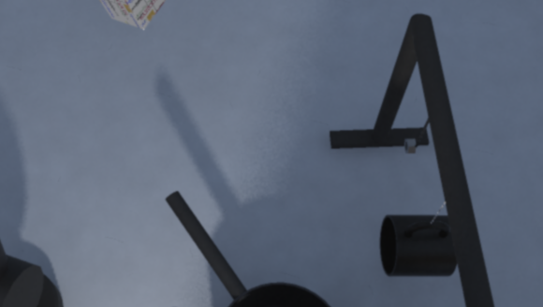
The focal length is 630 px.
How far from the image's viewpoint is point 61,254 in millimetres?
938

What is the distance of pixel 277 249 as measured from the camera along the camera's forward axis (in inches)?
37.49

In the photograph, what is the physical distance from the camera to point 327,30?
3.807 feet

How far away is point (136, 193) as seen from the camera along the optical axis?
99.1 centimetres

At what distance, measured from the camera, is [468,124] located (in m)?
1.070

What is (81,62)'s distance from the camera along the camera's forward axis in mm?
1111

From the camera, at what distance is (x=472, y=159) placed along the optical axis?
1.038m

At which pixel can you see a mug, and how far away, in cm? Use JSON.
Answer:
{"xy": [417, 246], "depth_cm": 79.9}

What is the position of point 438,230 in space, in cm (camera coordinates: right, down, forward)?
(21.3, 9.9, 81.0)

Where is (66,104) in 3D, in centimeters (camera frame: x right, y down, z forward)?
(-35.0, -8.4, 106.8)

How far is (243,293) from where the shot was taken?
0.821 metres
